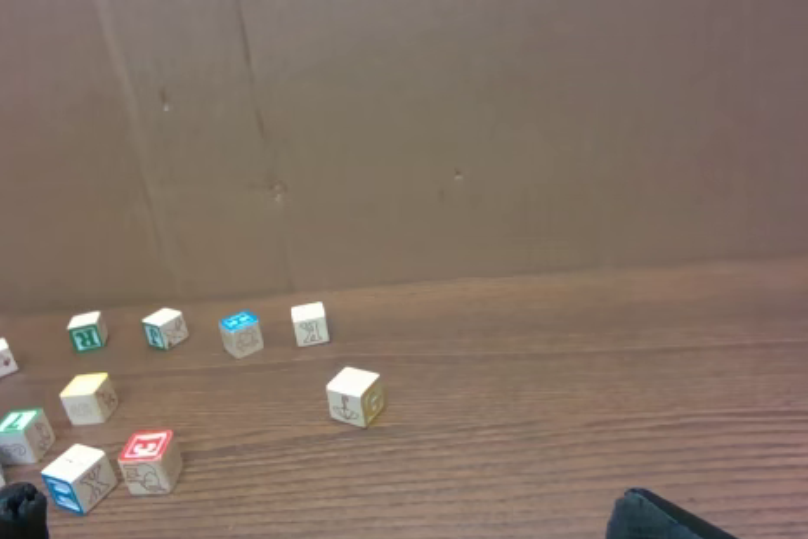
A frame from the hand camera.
Which half, top or bottom, does the green-bordered white cube @ (21, 435) occupy after the frame is given a three-quarter turn anticlockwise? Top.
To shove the red-faced cube @ (151, 453) toward the middle of the image, which side of it do you press on, right or left? Left.
Ranking the objects by how close they appear to the image's bottom edge, closest first, does the blue-topped cube @ (240, 331) rank above the red-faced cube @ (151, 453)? No.
Would moving the red-faced cube @ (151, 453) leftward in the camera view bring it horizontally closer to the green-bordered white cube @ (21, 435)? Yes.
If a scanner read this picture from top to bottom, which of the blue-topped cube @ (240, 331) or the red-faced cube @ (151, 453) would get scanned first? The blue-topped cube.
For the blue-topped cube @ (240, 331) to be kept by the crop, which half of the frame should be trimmed off, right or left? Right.
